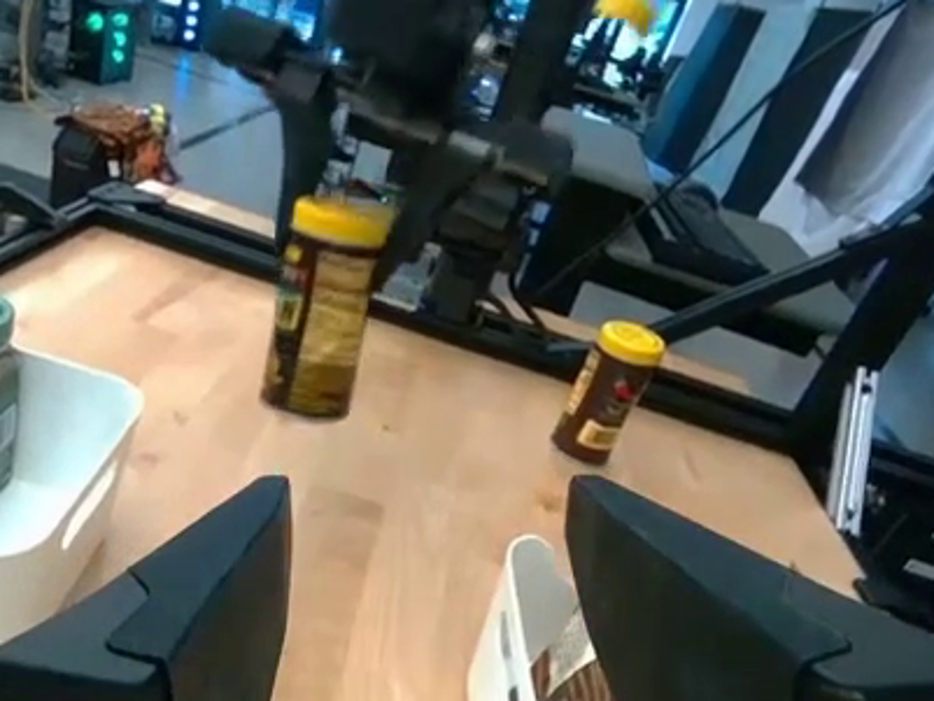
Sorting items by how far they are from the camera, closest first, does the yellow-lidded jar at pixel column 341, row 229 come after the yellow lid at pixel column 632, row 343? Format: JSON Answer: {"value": "no"}
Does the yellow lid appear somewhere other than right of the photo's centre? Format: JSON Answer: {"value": "no"}
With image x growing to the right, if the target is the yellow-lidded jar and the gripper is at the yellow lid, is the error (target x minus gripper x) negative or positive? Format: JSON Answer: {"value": "negative"}
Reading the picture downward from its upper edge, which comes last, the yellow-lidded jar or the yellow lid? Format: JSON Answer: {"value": "the yellow lid"}
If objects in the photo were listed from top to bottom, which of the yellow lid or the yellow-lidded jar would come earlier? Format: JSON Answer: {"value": "the yellow-lidded jar"}
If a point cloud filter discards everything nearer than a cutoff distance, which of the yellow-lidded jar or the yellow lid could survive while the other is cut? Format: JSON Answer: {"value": "the yellow lid"}
